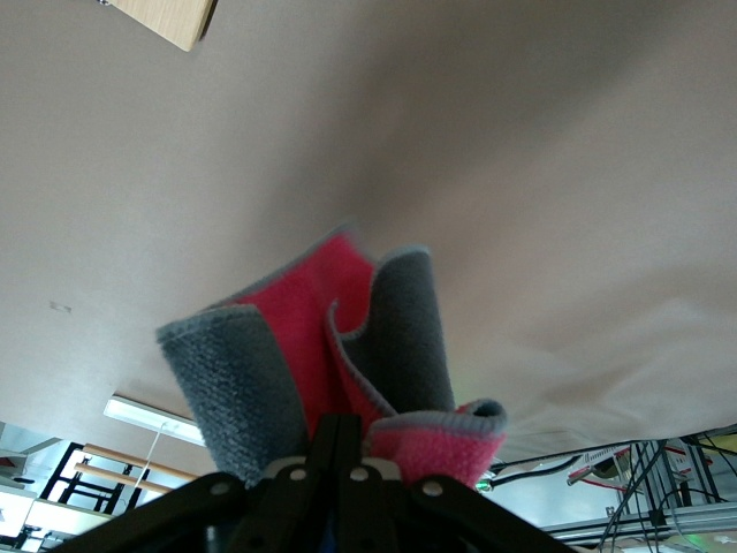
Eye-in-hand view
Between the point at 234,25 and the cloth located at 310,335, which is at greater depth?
The point at 234,25.
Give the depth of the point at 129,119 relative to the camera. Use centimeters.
39.8 centimeters.
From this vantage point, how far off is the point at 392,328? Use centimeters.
19.4 centimeters.
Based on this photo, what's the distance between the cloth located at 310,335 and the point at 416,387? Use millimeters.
50 millimeters.
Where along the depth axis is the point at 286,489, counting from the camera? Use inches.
4.4 inches.
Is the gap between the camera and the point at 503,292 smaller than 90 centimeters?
Yes.
